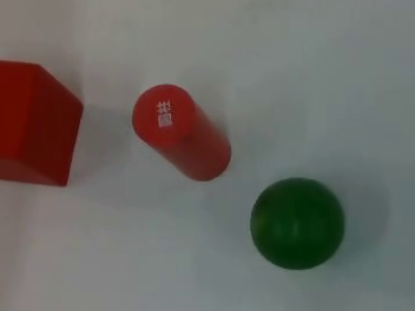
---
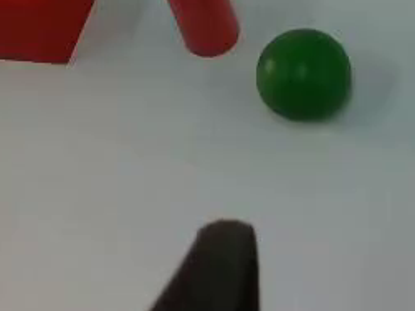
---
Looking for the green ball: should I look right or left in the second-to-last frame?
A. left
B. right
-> B
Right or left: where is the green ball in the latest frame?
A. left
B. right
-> B
